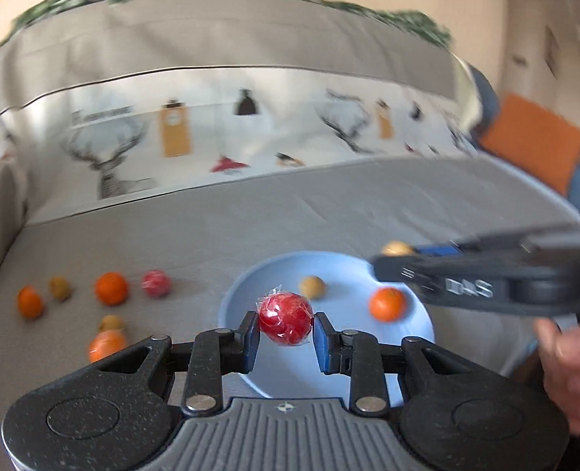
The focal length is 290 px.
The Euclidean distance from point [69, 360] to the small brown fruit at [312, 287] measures 26.0 cm.
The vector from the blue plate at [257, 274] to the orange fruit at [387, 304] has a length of 13.5 cm.
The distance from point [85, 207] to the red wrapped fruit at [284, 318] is 47.2 cm.
